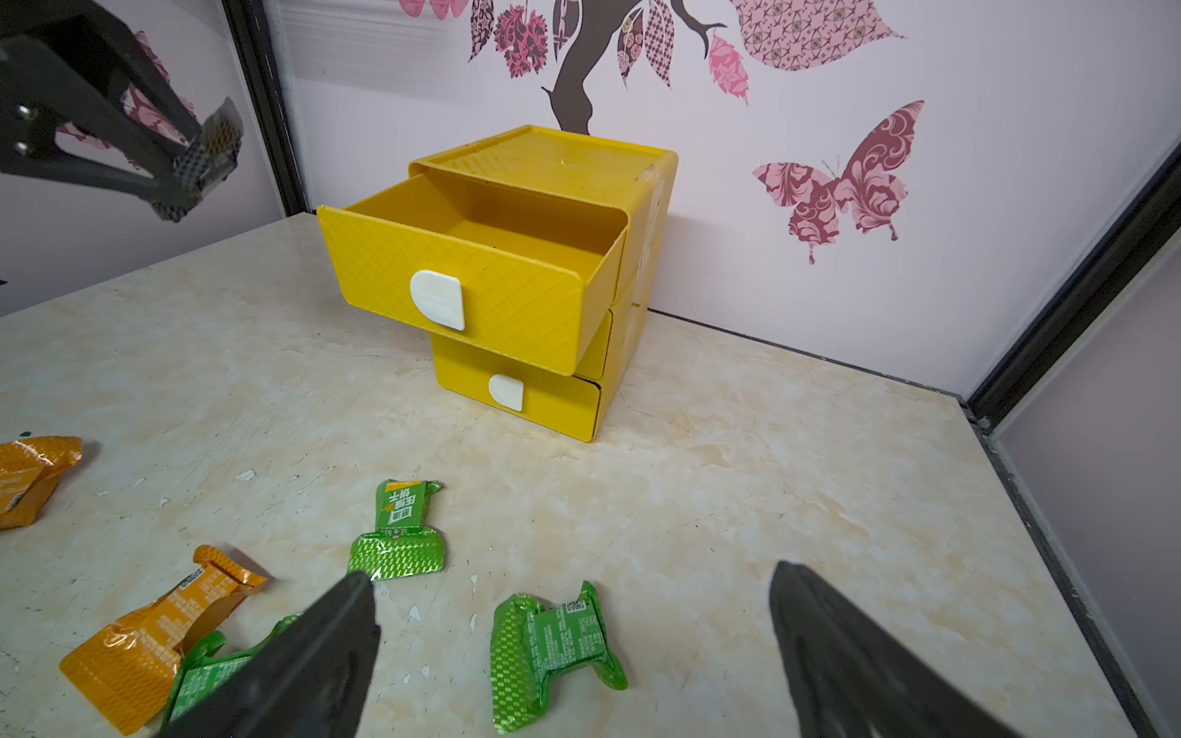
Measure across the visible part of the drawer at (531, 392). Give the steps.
Real size ≈ 18.1 cm
Edges: (434, 358), (597, 415)
Size in the image = √((597 − 434)² + (415 − 358)²) = 173 px
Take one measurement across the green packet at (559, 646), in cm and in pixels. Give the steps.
Real size ≈ 7.6 cm
Edges: (491, 670), (605, 631)
Size in the image = √((605 − 491)² + (670 − 631)²) = 120 px
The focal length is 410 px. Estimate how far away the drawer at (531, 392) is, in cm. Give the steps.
Depth = focal length × real size ÷ size in the image = 410 × 18.1 ÷ 173 = 42.9 cm
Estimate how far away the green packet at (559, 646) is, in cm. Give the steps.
Depth = focal length × real size ÷ size in the image = 410 × 7.6 ÷ 120 = 26.0 cm
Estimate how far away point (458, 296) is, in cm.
24.8
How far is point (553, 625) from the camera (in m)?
0.277
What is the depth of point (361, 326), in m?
0.540
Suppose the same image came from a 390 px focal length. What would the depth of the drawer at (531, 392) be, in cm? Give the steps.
Depth = focal length × real size ÷ size in the image = 390 × 18.1 ÷ 173 = 40.8 cm
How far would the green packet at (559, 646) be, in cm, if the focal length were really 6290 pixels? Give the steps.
Depth = focal length × real size ÷ size in the image = 6290 × 7.6 ÷ 120 = 398.4 cm
